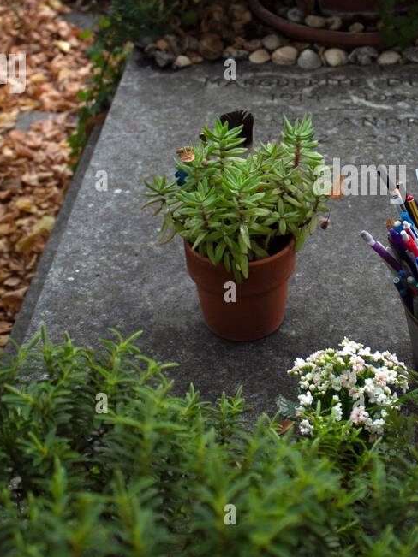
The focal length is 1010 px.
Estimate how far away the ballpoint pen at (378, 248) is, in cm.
232.4
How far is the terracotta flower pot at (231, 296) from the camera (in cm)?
245.7
